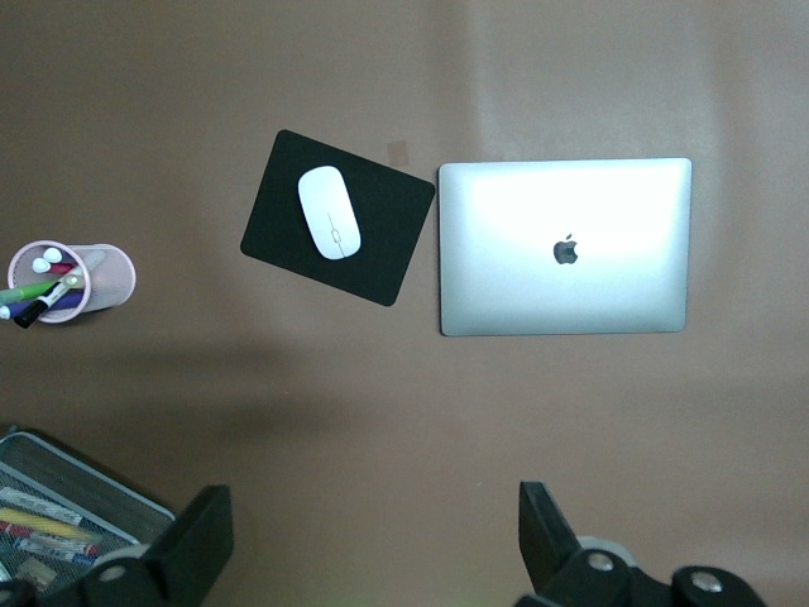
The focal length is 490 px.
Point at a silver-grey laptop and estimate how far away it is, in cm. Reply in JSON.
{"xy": [571, 245], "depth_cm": 59.7}
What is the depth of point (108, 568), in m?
0.104
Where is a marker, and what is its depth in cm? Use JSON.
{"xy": [29, 291], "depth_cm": 51.7}
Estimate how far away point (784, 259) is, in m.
0.597
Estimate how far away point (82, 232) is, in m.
0.621
